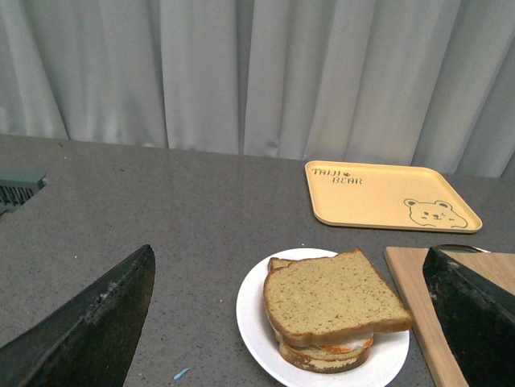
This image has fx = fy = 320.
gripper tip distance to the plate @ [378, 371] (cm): 29
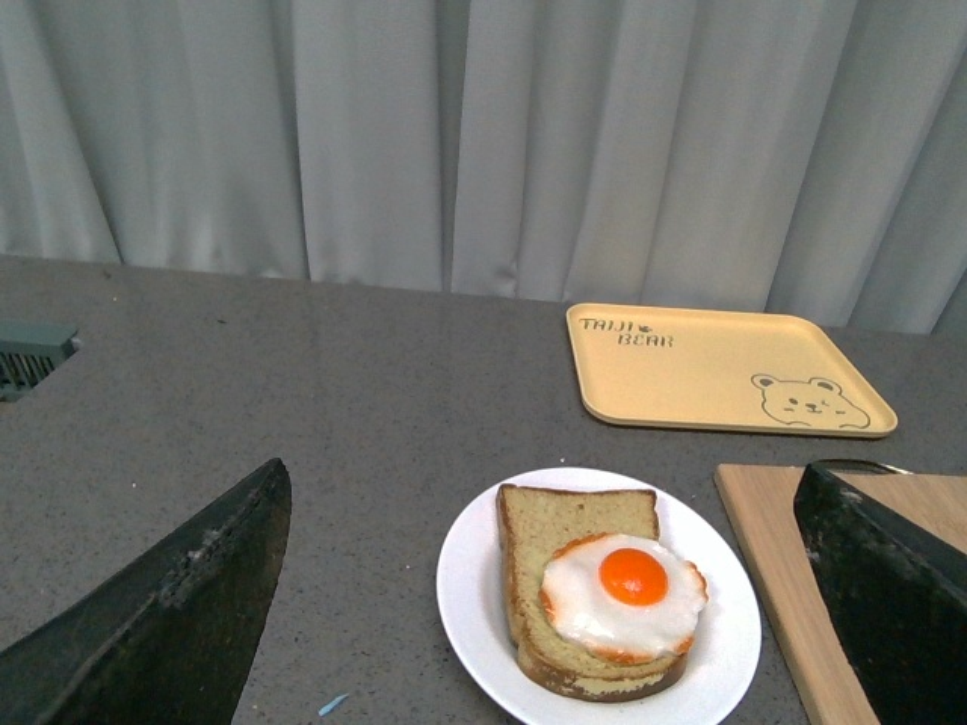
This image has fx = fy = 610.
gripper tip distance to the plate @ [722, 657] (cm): 30
